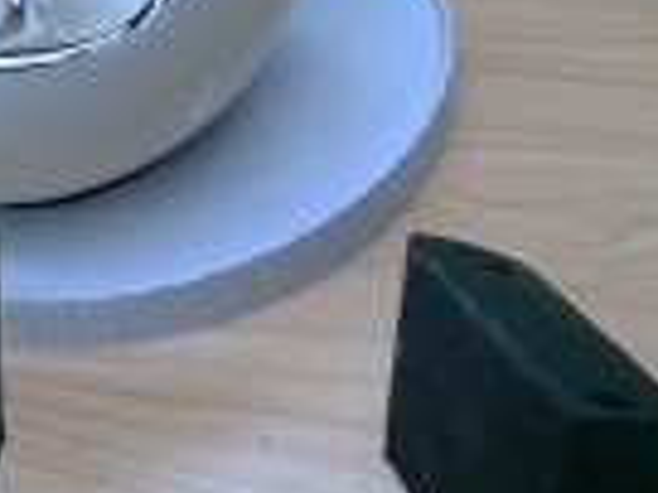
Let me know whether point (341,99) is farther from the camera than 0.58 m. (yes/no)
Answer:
No
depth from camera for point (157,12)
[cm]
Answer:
Approx. 18.2 cm
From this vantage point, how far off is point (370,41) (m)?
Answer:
Approx. 0.268 m
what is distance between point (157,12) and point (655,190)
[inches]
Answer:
Approx. 4.8 in
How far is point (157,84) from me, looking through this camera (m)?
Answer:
Approx. 0.193 m
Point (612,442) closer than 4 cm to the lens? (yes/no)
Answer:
No
